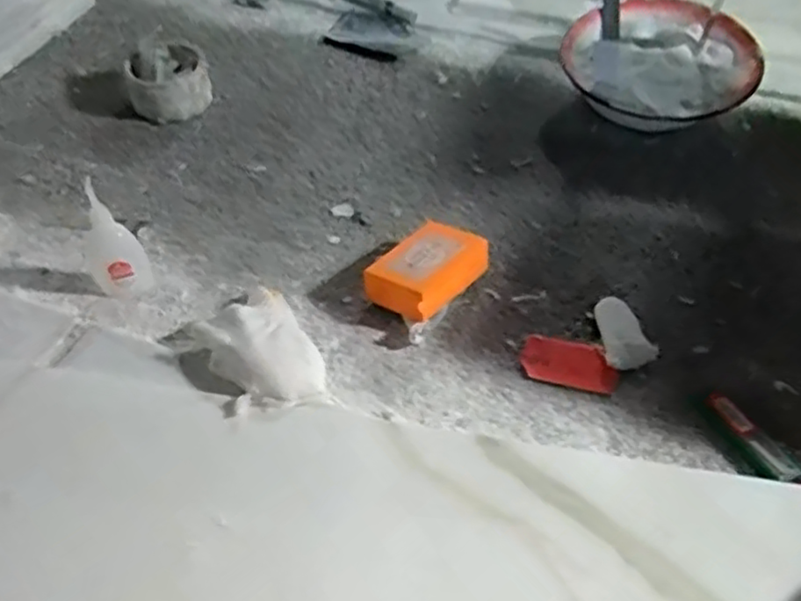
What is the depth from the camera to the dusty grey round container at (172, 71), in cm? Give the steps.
Edge pixels: (157, 30), (157, 124)
Physical size across the view ≈ 10.0 cm
Size in pixels = 124 − 30 = 94 px
Focal length ≈ 700 px
Depth = focal length × physical size ÷ size in pixels = 700 × 10.0 ÷ 94 = 74.5 cm
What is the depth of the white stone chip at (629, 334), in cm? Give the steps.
Edge pixels: (598, 302), (644, 366)
Physical size across the view ≈ 6.2 cm
Size in pixels = √((644 − 598)² + (366 − 302)²) = 79 px
Depth = focal length × physical size ÷ size in pixels = 700 × 6.2 ÷ 79 = 54.9 cm
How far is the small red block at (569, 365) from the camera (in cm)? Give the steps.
Edge pixels: (519, 354), (618, 373)
Physical size across the view ≈ 7.8 cm
Size in pixels = √((618 − 519)² + (373 − 354)²) = 101 px
Depth = focal length × physical size ÷ size in pixels = 700 × 7.8 ÷ 101 = 54.1 cm
